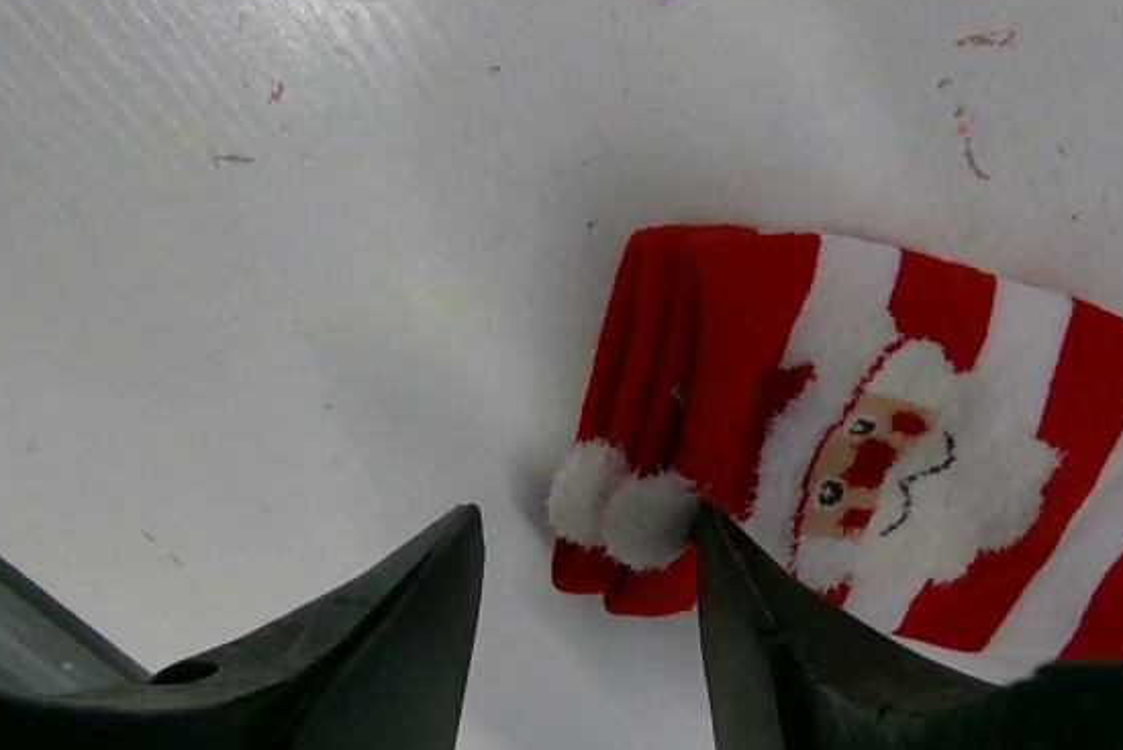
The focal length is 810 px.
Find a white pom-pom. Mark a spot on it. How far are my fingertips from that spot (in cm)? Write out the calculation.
Where the fingertips would meet: at (585, 527), depth ~ 14.9 cm
White pom-pom: at (650, 511), depth ~ 14.2 cm
Ahead = object depth - fingertip depth = 14.2 - 14.9 = -0.7 cm
Right of the fingertips ~ 1.2 cm
Down from the fingertips ~ -0.3 cm
Total distance = sqrt(ahead**2 + right**2 + down**2) = sqrt((-0.7)**2 + 1.2**2 + (-0.3)**2) = 1.4 cm
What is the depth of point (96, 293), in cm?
14.9
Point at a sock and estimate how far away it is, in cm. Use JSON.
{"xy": [987, 462], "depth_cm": 15.0}
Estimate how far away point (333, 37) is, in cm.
12.7
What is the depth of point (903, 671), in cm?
7.6
